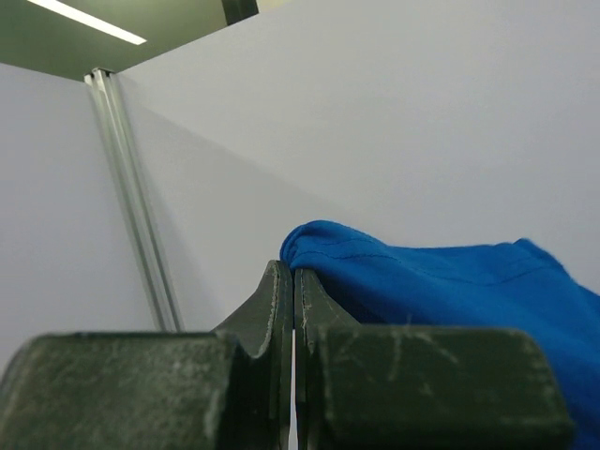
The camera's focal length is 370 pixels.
Point [533, 187] is at a depth of 39.3 cm.
Point [241, 276] sits deeper in the scene than point [582, 214], by 14.6 cm.
The range from the camera to point [318, 109] is 45.6 cm.
In this photo, of point [143, 248] and point [1, 313], the one closer to the camera is point [1, 313].
Point [58, 268] lies at roughly 44.1 cm from the camera.
